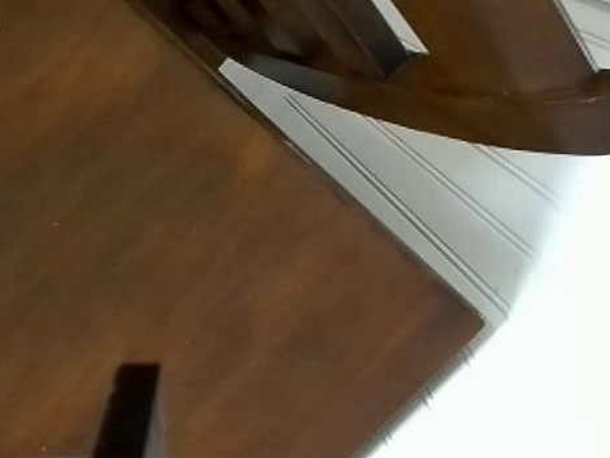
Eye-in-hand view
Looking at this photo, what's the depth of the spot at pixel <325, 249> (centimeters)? The camera is 66 cm from the spot at pixel <325, 249>.
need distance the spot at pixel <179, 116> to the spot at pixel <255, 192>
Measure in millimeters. 74 mm
